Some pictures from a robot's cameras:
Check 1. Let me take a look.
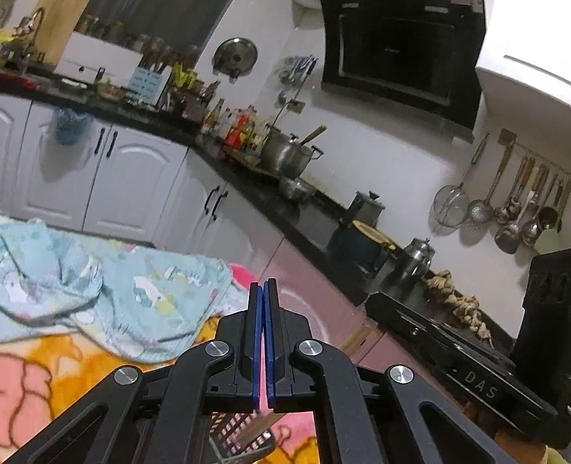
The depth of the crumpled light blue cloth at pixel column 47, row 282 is 0.310 m.
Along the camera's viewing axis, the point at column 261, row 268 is 0.868 m out.
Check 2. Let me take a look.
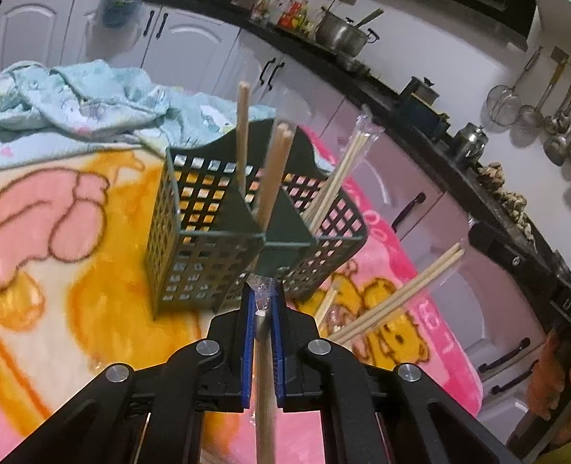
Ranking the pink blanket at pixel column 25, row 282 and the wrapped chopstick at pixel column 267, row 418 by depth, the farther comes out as the pink blanket.
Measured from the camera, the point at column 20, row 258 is 0.176 m away.
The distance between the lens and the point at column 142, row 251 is 0.258 m.
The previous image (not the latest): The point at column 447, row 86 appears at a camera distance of 0.895 m.
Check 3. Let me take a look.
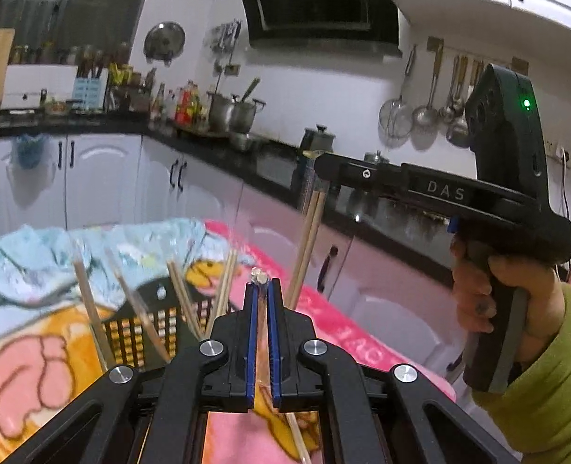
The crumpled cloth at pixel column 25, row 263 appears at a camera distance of 0.355 m.
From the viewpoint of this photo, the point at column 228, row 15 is 1.583 m away.
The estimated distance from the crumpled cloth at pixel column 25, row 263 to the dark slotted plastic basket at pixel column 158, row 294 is 0.330 m.
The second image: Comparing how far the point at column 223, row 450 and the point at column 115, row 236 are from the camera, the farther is the point at column 115, row 236.
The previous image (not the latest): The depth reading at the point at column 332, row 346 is 0.079 m.
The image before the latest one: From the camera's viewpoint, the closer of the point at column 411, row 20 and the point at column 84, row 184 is the point at column 84, row 184.
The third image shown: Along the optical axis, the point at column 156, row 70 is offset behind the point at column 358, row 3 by 0.751 m.
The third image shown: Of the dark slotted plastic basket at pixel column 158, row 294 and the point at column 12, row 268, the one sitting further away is the point at column 12, row 268.
